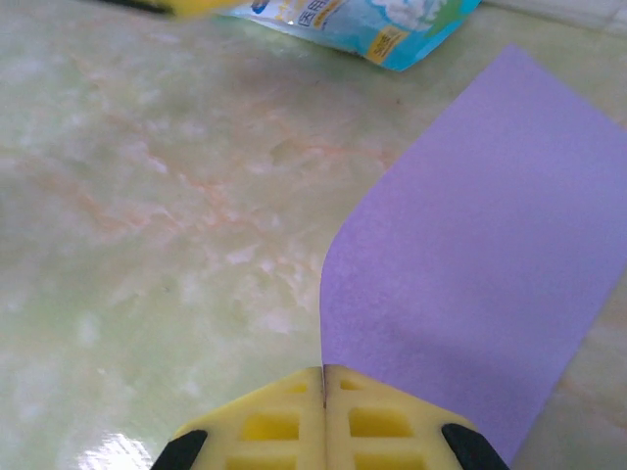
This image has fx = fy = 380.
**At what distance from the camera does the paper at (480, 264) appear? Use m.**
0.166 m, roughly.

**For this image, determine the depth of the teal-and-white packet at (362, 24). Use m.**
I'd estimate 0.226 m.

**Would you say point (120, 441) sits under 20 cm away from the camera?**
Yep

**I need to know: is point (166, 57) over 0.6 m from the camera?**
Nope

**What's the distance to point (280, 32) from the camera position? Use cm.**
26.6 cm from the camera.

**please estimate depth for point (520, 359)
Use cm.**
Somewhere near 14.6 cm.

